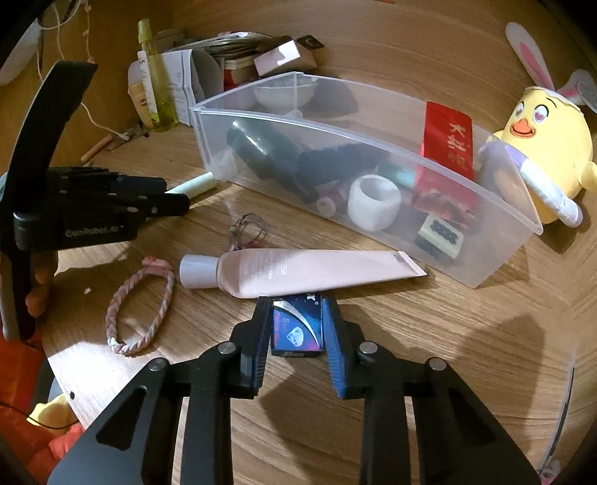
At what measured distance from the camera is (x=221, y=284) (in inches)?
4.80

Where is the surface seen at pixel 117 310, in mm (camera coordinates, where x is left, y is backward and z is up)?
(123, -120, -44)

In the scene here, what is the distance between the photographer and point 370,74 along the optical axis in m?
0.269

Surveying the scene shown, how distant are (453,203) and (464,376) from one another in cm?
10.4

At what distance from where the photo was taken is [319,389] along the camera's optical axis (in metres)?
0.101

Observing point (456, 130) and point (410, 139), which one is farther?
point (410, 139)

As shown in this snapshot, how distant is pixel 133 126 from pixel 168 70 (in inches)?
7.02

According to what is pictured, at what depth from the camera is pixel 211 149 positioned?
0.580 feet

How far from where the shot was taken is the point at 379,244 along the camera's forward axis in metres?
0.159

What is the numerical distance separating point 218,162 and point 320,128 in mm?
109

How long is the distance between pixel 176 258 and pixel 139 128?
358 millimetres

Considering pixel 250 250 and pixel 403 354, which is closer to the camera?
pixel 403 354

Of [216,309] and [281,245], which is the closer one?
[216,309]

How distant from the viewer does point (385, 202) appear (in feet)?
0.425

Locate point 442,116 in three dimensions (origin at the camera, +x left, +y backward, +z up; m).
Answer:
(-0.148, -0.168, 0.131)

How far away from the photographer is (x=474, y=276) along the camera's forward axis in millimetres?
124

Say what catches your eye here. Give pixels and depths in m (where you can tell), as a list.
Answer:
- small blue card pack [297,328]: 0.112 m
- yellow plush chick [549,149]
- clear plastic bin [519,220]
- braided pink band [138,310]
- bead keyring [248,231]
- pink tube [302,272]: 0.126 m

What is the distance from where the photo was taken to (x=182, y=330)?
119mm
